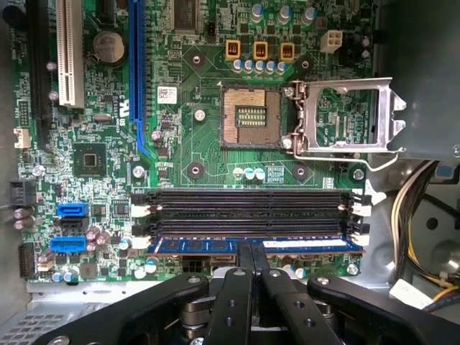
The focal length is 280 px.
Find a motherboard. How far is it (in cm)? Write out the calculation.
Location: (159, 131)
Edge pixels: (16, 141), (367, 141)
Span in pixels = 367 - 16 = 351 px
True span ≈ 24.3 cm
Depth = focal length · true span / span in pixels = 280 · 24.3 / 351 = 19.4 cm
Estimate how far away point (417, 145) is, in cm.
16.9
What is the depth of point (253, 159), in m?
0.202
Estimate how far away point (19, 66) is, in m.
0.184
